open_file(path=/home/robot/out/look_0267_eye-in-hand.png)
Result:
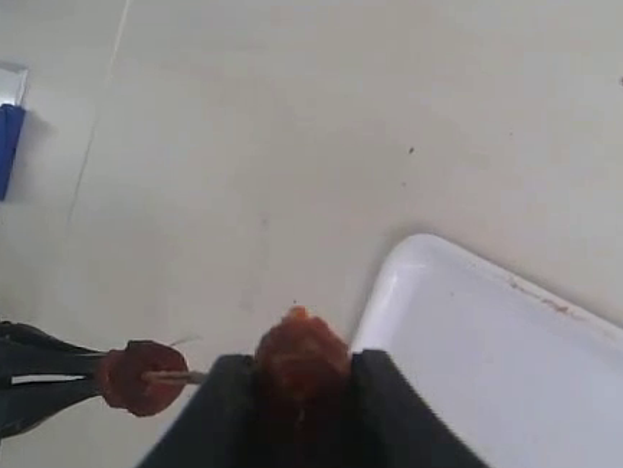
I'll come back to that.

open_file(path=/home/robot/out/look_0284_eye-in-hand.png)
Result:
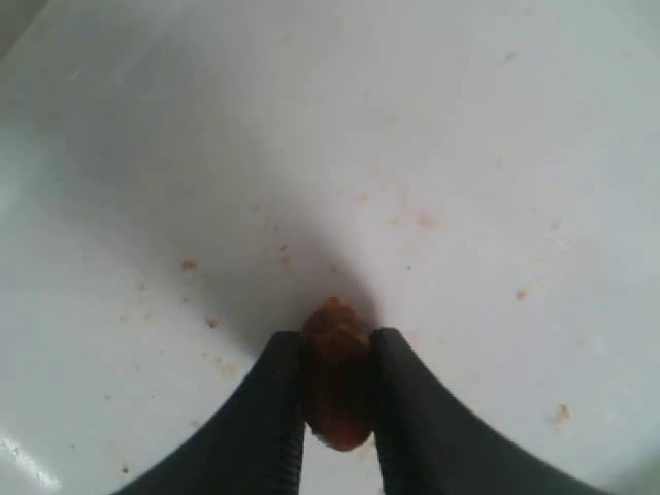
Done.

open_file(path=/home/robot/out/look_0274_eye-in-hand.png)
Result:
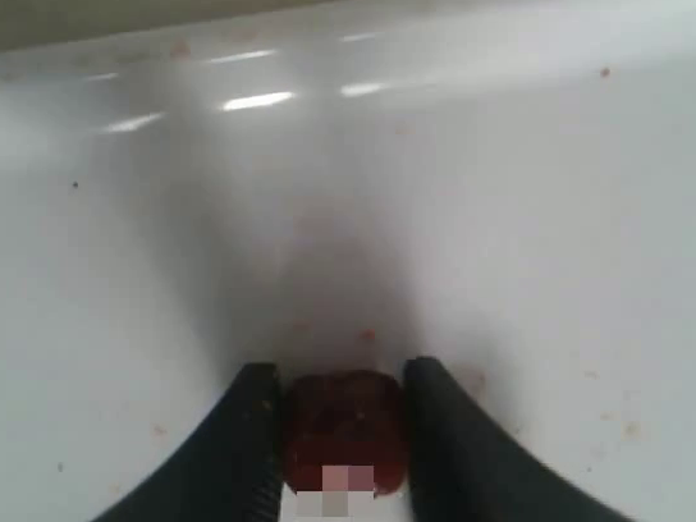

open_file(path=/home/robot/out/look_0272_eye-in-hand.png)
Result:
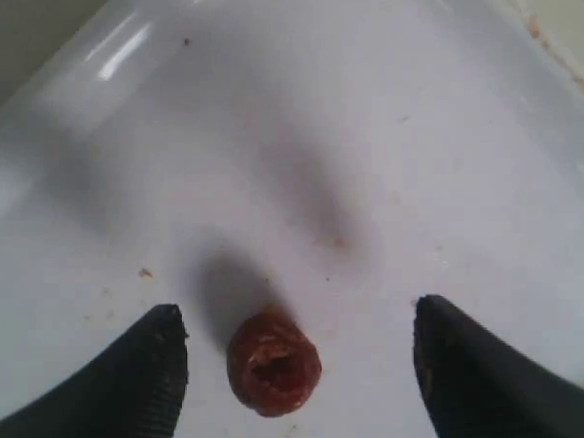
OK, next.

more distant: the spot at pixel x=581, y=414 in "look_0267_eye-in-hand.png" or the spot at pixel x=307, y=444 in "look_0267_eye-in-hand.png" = spot at pixel x=581, y=414 in "look_0267_eye-in-hand.png"
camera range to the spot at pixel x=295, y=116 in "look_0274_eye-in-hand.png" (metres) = 0.119
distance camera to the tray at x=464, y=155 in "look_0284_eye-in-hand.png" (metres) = 0.115
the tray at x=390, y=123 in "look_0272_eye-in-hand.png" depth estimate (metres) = 0.139
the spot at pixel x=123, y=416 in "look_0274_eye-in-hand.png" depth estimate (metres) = 0.125
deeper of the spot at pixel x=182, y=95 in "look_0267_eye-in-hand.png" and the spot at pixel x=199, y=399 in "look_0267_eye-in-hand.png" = spot at pixel x=182, y=95 in "look_0267_eye-in-hand.png"
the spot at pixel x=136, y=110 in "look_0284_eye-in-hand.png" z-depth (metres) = 0.122
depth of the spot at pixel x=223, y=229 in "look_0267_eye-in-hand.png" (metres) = 0.549
